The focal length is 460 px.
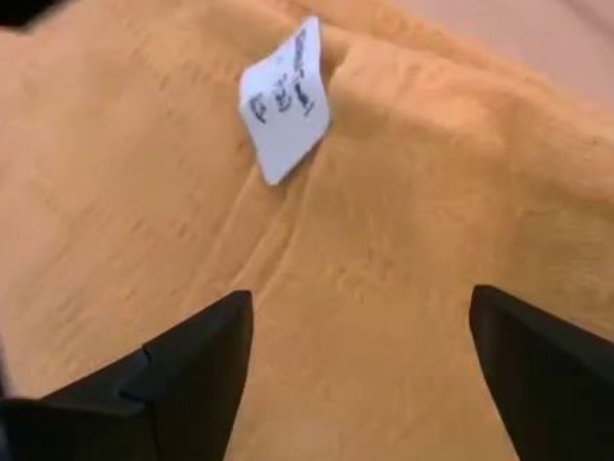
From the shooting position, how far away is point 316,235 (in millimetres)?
131

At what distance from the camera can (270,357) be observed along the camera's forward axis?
0.129 metres

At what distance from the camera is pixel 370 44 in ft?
0.424

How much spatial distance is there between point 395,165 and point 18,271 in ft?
0.612

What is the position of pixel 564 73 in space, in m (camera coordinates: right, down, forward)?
(0.076, -0.046, 0.129)

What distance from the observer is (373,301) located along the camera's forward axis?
0.395 feet

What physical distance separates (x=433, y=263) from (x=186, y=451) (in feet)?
0.239

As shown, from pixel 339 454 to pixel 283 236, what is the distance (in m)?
0.061

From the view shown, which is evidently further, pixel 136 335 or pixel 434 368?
pixel 136 335

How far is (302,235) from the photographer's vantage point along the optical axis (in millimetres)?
133

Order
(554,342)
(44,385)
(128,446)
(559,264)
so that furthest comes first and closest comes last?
(44,385), (559,264), (554,342), (128,446)

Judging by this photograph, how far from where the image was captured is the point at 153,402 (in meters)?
0.057

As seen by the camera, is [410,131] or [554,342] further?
[410,131]

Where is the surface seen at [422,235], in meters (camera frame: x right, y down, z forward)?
(0.030, 0.001, 0.116)

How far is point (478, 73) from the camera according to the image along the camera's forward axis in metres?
0.116

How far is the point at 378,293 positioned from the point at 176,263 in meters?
0.071

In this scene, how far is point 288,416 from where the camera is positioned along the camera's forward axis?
0.122 metres

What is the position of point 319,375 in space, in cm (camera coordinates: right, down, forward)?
(0.4, 3.9, 12.2)

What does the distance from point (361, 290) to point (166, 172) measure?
8.4 cm

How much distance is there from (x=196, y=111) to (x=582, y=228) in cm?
12.7

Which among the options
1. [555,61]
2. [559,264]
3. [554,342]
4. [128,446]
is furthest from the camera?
[555,61]

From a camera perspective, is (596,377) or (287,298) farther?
(287,298)

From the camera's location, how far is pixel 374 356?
0.386 ft
